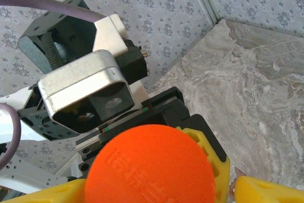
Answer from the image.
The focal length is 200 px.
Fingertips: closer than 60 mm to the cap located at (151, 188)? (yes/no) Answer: Yes
